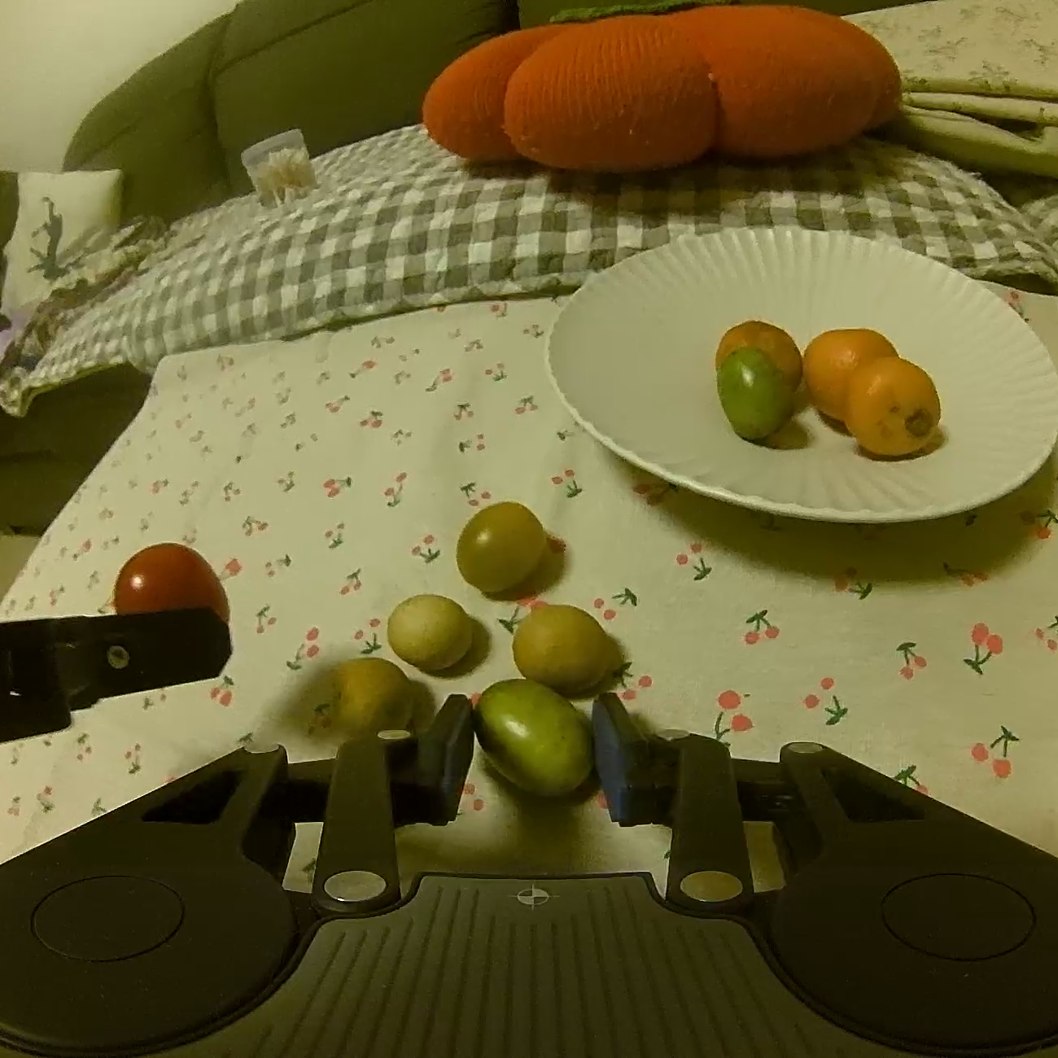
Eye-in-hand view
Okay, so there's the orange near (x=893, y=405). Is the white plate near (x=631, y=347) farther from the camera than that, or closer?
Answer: farther
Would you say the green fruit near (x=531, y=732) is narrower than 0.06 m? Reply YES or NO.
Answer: YES
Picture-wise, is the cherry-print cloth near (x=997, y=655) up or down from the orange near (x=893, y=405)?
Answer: down
